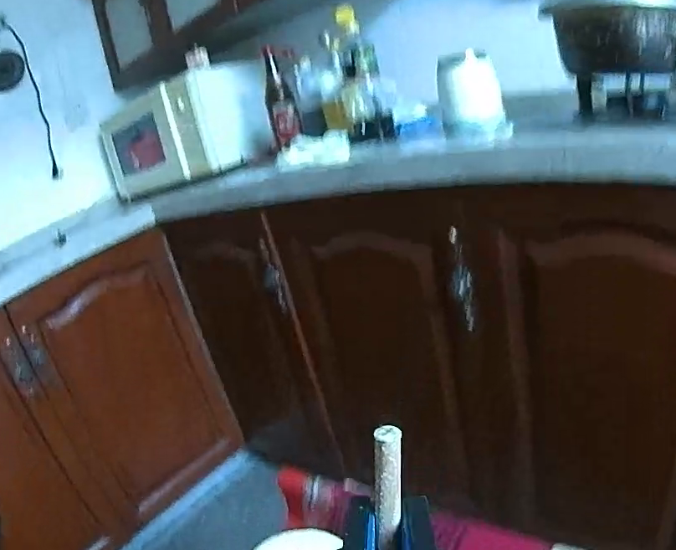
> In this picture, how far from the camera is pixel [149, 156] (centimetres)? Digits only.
142
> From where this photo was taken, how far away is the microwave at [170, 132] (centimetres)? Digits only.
132
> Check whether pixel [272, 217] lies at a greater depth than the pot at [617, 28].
Yes.
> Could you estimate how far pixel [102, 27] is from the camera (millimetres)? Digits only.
1534
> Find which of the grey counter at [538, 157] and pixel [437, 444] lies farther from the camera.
pixel [437, 444]
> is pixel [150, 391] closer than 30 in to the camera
No.
